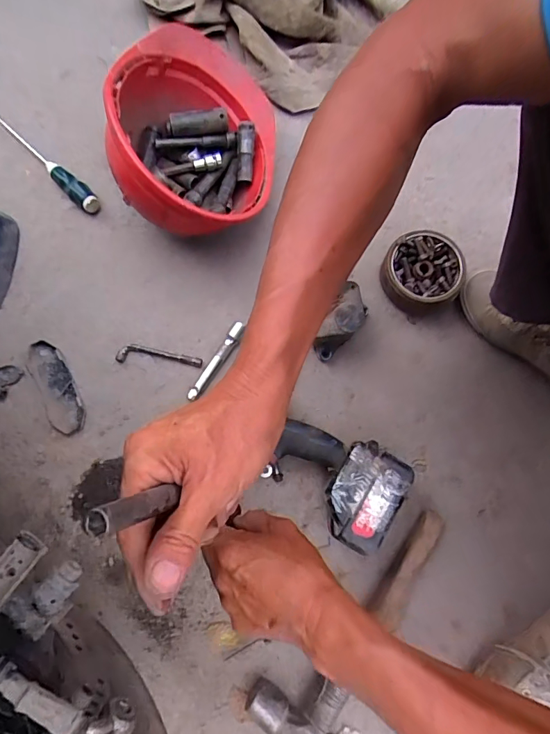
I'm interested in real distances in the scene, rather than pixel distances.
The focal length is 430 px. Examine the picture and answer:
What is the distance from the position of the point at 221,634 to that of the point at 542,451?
46.9 centimetres

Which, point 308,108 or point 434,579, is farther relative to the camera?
point 308,108

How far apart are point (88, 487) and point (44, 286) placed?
11.56 inches

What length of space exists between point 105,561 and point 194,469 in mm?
389

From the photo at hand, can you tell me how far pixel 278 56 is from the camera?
68.9 centimetres

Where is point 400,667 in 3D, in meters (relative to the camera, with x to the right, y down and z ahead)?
(0.085, 0.205, 0.296)

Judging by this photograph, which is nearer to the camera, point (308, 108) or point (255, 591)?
point (255, 591)

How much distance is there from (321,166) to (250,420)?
0.171m

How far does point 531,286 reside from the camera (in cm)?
44.0

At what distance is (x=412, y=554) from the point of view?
1.720ft

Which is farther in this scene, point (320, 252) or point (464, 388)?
point (464, 388)

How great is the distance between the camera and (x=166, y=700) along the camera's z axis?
0.510 m

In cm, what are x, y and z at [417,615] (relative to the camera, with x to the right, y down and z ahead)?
(17.2, 30.1, 52.6)

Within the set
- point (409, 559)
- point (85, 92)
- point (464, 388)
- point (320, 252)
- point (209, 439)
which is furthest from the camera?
point (85, 92)

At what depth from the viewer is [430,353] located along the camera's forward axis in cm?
60.9

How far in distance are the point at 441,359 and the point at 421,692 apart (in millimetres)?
414

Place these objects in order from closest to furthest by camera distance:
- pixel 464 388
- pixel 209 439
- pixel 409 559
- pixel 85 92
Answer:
pixel 209 439 → pixel 409 559 → pixel 464 388 → pixel 85 92

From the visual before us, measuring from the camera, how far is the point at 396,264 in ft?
1.918

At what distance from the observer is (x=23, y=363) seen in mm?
592

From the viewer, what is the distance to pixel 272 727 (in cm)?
47.4

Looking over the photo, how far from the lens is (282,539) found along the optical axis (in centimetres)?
36.0

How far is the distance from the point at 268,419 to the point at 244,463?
3.1cm

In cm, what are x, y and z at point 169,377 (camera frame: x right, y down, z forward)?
(-14.4, 1.5, 59.5)
